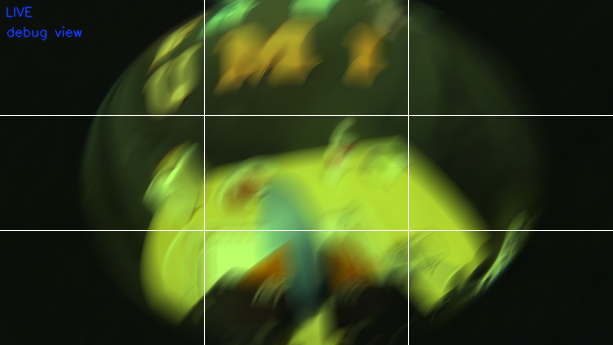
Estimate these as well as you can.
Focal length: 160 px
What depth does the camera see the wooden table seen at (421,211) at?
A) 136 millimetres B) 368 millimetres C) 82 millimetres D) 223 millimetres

B

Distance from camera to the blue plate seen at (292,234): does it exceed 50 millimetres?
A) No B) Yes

B

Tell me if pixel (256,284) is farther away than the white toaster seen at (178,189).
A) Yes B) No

B

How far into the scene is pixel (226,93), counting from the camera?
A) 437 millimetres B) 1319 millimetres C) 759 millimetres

A

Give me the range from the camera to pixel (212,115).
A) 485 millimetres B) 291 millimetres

A

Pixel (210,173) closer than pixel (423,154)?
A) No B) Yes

B

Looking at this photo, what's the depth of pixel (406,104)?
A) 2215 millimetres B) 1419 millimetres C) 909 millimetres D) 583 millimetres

D

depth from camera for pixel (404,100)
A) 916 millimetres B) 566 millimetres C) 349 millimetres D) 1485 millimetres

B

